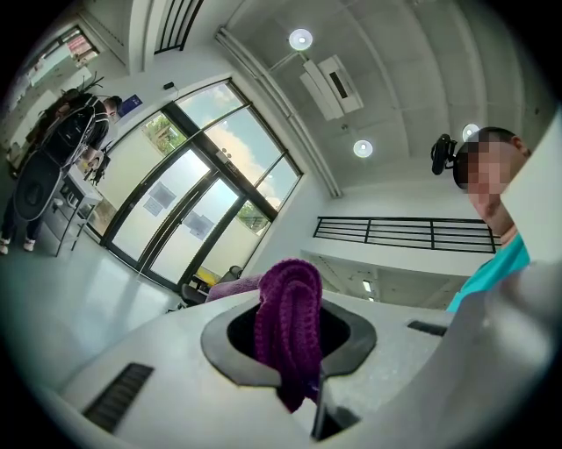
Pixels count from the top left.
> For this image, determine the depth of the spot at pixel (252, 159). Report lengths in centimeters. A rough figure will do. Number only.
321
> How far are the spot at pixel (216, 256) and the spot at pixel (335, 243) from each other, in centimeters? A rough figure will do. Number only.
298
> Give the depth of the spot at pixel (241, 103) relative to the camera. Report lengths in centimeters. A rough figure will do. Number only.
279
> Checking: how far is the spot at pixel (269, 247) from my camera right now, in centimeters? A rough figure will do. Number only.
323
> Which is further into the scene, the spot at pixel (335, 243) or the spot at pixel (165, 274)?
spot at pixel (335, 243)
